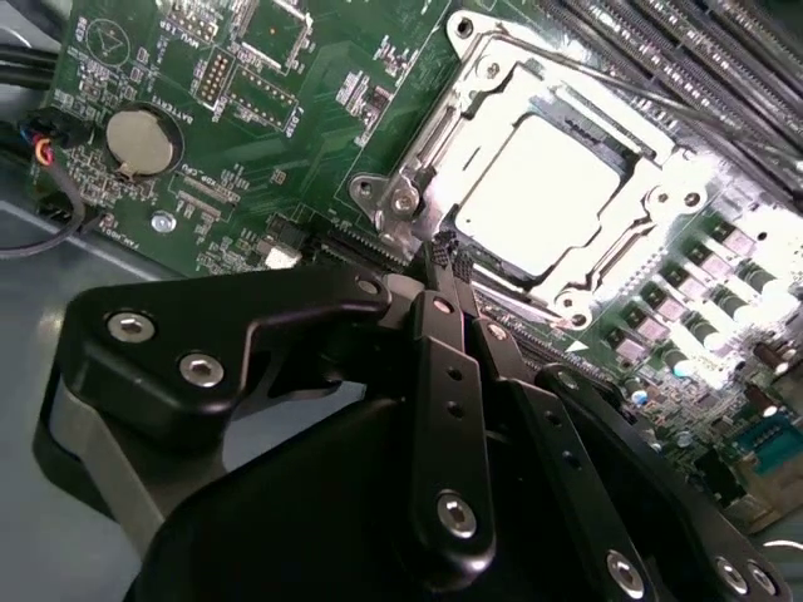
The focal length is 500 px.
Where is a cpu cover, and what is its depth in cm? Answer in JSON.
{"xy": [542, 197], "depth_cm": 15.7}
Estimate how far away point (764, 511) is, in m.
0.204
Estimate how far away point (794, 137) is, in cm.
15.2
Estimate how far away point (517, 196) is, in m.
0.157
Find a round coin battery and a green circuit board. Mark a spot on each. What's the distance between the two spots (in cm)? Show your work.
Round coin battery: at (138, 141), depth ~ 15.0 cm
Green circuit board: at (289, 113), depth ~ 15.2 cm
Offset in the image plane ~ 4.6 cm
Depth offset = 15.2 - 15.0 = 0.2 cm
Distance = sqrt(offset in the image plane**2 + depth offset**2) = sqrt(4.6**2 + 0.2**2) = 4.6 cm
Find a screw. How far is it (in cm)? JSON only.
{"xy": [402, 201], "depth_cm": 16.0}
